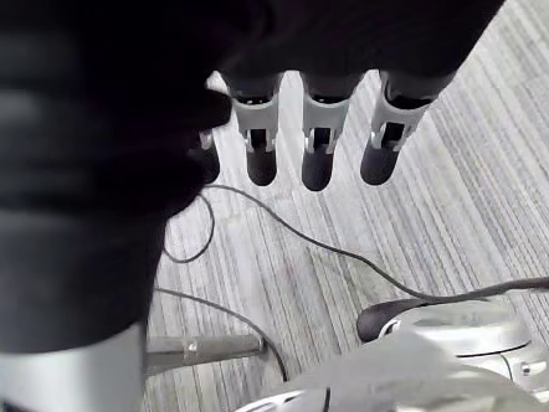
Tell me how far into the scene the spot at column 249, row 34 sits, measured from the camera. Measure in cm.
Maybe 6.0cm.
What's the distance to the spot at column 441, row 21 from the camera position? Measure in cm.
It's roughly 7.9cm from the lens.
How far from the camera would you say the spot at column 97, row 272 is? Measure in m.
Approximately 0.055m.
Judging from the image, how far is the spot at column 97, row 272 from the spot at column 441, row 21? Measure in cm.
About 7.8cm.
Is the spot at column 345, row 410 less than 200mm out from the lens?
Yes.
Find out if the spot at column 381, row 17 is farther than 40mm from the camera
Yes.
